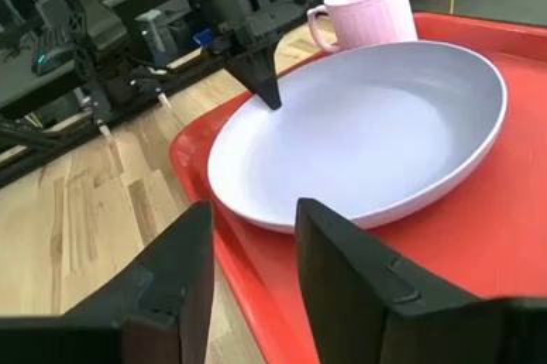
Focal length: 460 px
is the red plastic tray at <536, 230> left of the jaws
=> no
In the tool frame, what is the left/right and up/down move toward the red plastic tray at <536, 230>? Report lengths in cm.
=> right by 18.6, then down by 9.1
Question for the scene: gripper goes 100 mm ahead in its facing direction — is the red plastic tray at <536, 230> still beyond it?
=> yes
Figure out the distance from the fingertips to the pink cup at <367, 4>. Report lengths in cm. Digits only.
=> 43.0
